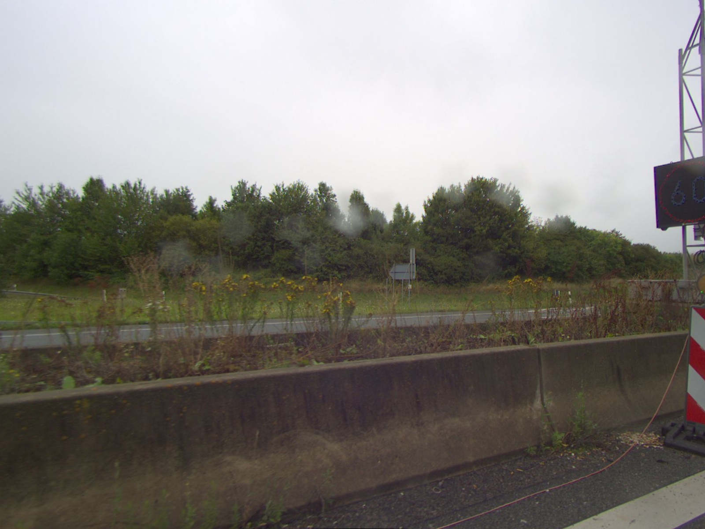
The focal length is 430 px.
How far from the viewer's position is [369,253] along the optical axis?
147 ft

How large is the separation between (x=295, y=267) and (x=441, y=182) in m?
19.6

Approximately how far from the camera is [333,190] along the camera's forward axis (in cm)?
5178

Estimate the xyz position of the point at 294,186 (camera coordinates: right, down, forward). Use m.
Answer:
(-6.69, -8.70, 50.79)

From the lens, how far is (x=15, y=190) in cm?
5203

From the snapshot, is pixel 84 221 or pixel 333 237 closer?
pixel 333 237

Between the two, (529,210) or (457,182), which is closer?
(529,210)

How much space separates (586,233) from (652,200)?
4833 cm

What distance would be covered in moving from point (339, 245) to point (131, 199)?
24638mm

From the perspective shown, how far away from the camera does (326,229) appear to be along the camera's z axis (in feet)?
152

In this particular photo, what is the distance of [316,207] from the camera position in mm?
46918

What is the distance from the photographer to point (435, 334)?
4570 millimetres

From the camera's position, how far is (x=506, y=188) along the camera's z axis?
48.9 metres

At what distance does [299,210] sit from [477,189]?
21.5 m

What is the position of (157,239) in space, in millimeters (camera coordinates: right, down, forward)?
(-21238, -2664, 47822)

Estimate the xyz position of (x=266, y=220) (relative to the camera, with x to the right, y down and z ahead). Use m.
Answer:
(-9.33, -4.63, 47.30)

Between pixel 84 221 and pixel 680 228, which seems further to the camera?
pixel 84 221

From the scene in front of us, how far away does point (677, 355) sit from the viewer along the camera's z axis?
13.0 ft

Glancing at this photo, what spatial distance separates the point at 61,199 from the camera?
5164cm

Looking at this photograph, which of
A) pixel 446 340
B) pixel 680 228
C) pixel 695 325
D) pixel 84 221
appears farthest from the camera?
pixel 84 221

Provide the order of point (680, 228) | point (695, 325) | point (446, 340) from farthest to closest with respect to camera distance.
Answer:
point (680, 228), point (446, 340), point (695, 325)

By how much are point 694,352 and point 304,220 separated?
45.1 meters

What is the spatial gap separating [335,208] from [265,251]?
9835mm
